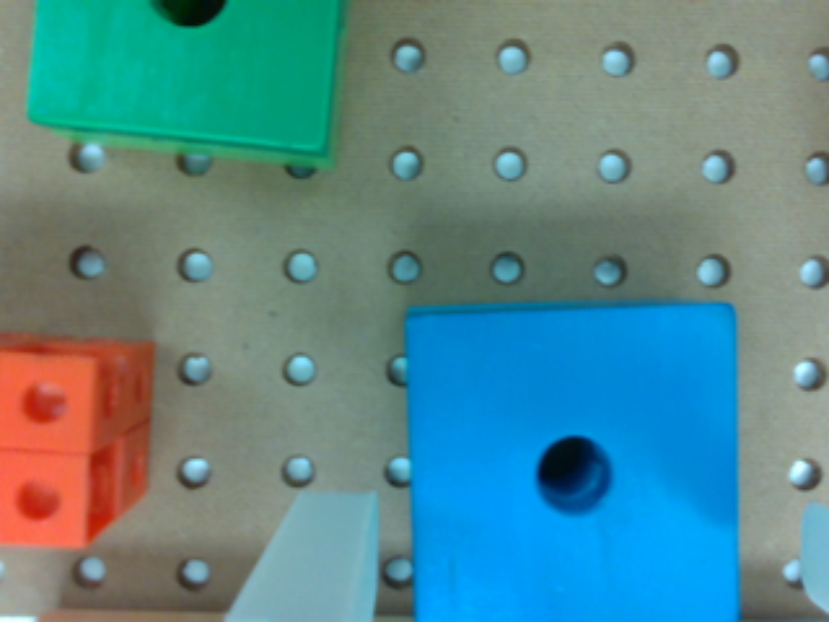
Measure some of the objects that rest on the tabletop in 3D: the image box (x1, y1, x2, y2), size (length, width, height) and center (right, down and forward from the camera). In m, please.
1. orange plastic cube: [117, 422, 150, 516]; [0.017, 0.003, 0.019]; [-0.064, 0.036, 0.186] m

